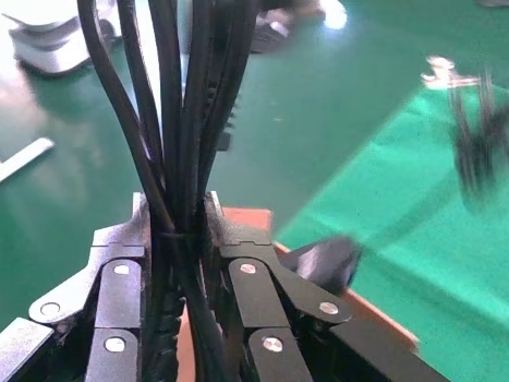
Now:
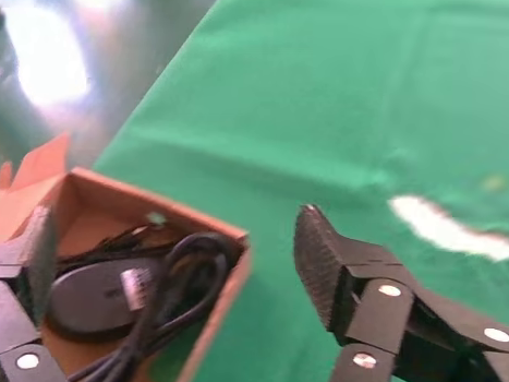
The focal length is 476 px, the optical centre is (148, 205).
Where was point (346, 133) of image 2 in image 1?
[501, 271]
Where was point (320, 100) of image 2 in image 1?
[482, 235]
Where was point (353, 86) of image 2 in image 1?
out of view
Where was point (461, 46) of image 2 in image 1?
out of view
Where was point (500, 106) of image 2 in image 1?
out of view
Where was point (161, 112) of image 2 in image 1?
[340, 206]
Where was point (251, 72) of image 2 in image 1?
[422, 192]
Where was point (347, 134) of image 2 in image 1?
[502, 272]
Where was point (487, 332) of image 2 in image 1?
on the gripper
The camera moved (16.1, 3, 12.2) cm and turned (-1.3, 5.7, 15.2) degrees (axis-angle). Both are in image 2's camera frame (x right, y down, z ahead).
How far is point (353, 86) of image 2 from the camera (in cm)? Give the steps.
In image 1: out of view, so can't triangulate
Estimated depth ≈ 47.3 cm
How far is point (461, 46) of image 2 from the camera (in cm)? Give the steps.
In image 1: out of view, so can't triangulate
Estimated depth ≈ 47.4 cm
